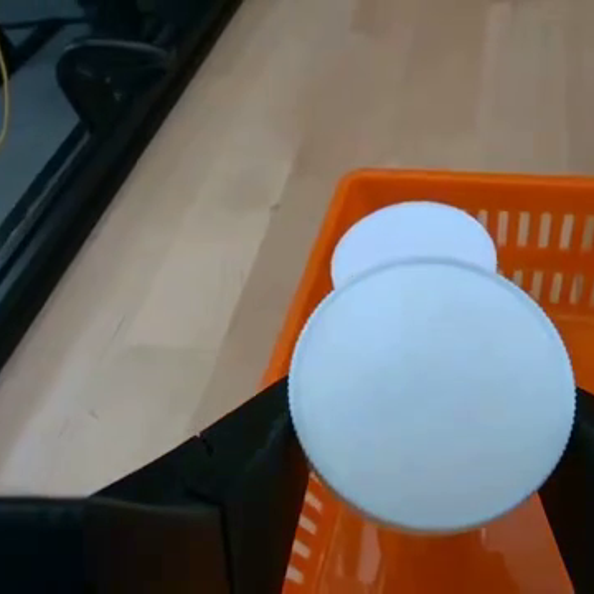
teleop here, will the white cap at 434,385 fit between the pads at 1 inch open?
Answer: No.
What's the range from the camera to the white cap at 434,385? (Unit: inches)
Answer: 3.6 inches, roughly.
